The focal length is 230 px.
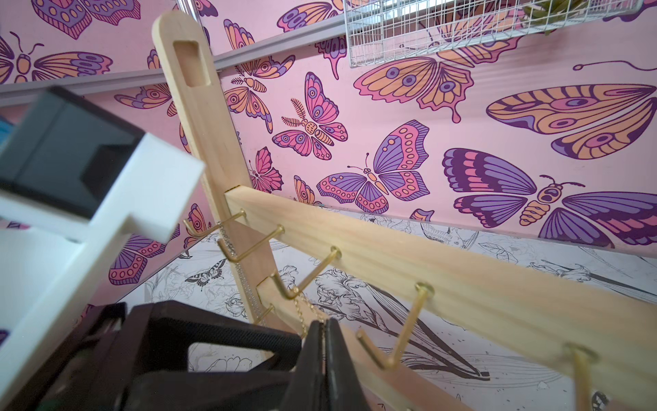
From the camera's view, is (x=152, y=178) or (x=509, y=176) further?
(x=509, y=176)

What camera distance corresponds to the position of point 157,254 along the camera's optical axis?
62.9 cm

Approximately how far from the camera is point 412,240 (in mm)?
93

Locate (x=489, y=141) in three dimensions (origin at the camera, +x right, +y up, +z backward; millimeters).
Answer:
(317, 105, -436)

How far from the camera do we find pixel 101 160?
79 millimetres

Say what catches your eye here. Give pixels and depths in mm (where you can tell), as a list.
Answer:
- fine gold chain necklace (301,308)
- pale wooden ladder stand (444,256): 84 mm

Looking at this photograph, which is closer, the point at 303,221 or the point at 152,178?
the point at 152,178

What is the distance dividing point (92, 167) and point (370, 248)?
0.103 m

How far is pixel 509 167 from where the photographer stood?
0.438 meters

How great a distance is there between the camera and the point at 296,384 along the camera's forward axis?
2.51 inches

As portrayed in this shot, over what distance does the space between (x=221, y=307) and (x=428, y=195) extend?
0.490 m

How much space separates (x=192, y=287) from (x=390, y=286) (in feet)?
1.691

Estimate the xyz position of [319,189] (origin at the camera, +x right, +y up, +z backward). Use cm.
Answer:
(-1.0, 3.3, -69.7)

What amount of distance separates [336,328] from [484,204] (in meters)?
0.523

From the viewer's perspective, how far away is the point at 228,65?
618 mm

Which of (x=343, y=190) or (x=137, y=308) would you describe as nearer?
(x=137, y=308)

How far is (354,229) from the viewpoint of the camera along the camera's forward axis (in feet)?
0.348

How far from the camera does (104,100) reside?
507mm
